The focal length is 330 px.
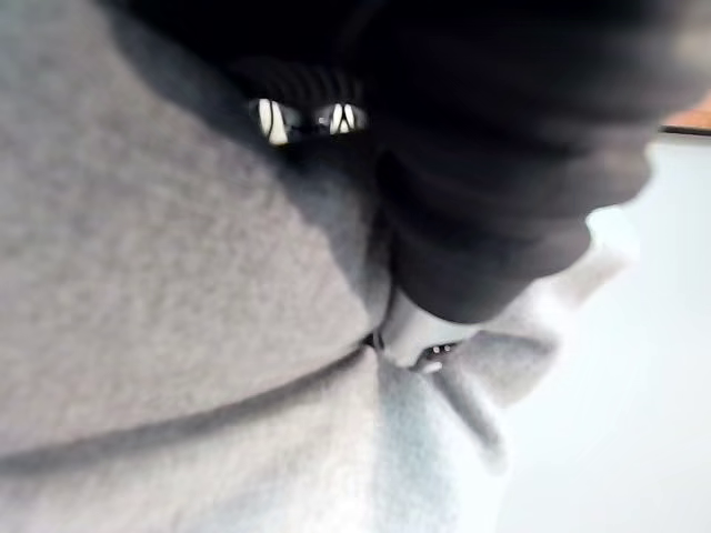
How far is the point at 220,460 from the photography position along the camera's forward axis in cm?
6.6

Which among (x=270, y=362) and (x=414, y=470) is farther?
(x=414, y=470)

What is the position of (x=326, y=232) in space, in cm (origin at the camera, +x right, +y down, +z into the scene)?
(-0.7, -0.9, 6.9)

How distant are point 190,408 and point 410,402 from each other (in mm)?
61

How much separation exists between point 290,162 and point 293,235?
0.01 m

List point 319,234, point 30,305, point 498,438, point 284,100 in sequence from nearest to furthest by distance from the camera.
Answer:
point 30,305
point 319,234
point 284,100
point 498,438

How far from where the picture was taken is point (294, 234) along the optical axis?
0.214 ft

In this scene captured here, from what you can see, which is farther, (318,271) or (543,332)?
(543,332)

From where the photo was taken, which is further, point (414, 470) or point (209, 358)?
point (414, 470)

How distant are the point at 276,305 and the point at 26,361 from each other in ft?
0.12

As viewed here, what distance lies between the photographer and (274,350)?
0.223 feet

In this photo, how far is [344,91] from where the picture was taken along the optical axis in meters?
0.07

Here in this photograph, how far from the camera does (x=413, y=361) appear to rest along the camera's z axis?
88 millimetres

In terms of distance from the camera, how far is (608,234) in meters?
0.10

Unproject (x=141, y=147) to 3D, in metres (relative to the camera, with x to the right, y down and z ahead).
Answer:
(-0.033, -0.020, 0.051)

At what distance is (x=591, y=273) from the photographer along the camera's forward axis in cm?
9.7

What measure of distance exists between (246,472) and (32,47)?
0.252ft

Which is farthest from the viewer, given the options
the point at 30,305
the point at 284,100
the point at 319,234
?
the point at 284,100

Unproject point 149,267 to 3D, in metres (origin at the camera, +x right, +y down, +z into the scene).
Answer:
(-0.033, -0.002, 0.053)

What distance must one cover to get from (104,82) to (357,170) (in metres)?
0.04

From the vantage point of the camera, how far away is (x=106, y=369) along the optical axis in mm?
53

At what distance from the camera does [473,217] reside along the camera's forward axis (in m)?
0.06
